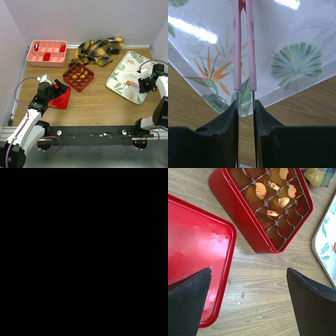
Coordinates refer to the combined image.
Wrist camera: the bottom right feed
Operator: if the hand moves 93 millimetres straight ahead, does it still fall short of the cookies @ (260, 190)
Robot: yes
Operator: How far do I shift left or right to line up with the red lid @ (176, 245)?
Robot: 11.2 centimetres left
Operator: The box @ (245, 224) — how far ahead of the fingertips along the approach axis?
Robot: roughly 11.9 centimetres
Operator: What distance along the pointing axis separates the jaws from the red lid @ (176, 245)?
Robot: roughly 6.1 centimetres
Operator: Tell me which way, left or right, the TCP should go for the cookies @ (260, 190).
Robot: right
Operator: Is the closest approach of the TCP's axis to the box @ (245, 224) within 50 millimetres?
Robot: yes
